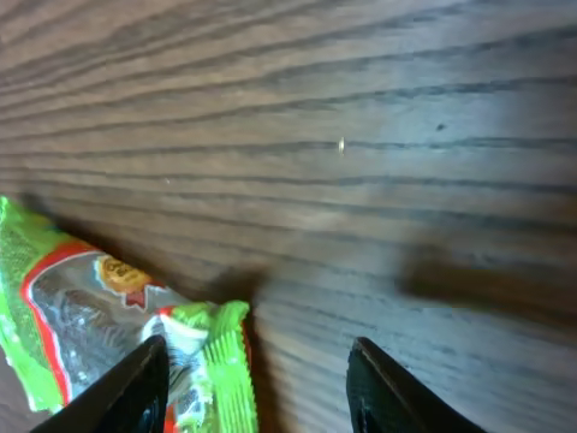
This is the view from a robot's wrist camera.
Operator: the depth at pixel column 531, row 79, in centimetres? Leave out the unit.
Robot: 8.4
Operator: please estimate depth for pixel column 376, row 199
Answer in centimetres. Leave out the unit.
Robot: 10.6
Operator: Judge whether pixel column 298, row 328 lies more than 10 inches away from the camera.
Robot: no
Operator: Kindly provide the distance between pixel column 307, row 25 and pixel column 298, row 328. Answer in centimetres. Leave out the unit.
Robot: 9.2
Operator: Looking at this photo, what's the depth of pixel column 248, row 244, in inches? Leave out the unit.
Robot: 5.2
